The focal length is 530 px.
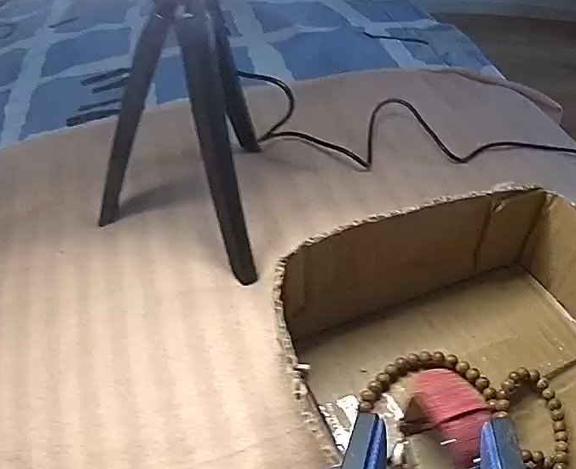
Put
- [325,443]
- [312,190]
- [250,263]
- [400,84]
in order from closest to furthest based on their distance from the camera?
[325,443]
[250,263]
[312,190]
[400,84]

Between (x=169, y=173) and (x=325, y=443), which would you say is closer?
(x=325, y=443)

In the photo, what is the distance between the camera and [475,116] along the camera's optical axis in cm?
45.1

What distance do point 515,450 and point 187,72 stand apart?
247 mm

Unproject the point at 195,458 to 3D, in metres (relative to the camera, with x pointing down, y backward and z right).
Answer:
(0.101, -0.227, -0.047)

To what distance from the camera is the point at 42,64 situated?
1.979 ft

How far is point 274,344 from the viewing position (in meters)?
0.276

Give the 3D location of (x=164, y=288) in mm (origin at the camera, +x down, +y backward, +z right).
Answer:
(30, -308, -75)

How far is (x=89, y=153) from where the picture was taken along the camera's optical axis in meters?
0.414

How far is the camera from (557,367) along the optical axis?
241 millimetres

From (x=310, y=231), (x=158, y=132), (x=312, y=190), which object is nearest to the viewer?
(x=310, y=231)

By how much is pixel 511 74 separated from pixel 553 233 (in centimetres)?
118.9

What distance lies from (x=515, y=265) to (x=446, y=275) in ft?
0.170

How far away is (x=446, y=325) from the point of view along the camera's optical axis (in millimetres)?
269

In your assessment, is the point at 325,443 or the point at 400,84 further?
the point at 400,84

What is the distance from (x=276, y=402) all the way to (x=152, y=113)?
0.302 m

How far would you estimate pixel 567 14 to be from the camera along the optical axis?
1687 millimetres

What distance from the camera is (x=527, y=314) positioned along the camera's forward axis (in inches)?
10.64

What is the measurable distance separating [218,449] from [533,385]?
0.522 feet

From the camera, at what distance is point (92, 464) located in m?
0.226

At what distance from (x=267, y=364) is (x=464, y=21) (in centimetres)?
162.8

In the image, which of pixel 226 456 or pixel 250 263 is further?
pixel 250 263

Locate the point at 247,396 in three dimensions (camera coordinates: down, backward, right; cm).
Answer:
(7.8, -25.1, -2.2)
